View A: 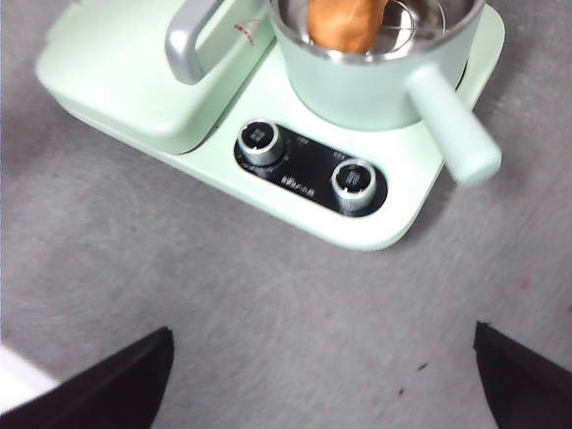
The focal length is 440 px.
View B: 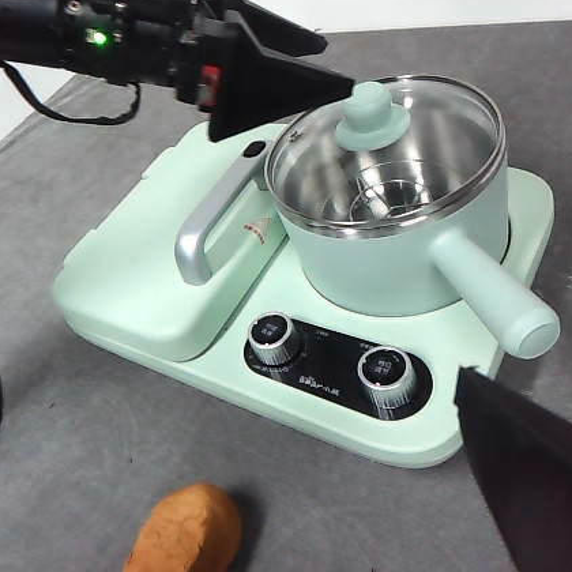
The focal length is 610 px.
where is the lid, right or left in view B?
right
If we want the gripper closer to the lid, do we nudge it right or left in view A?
left
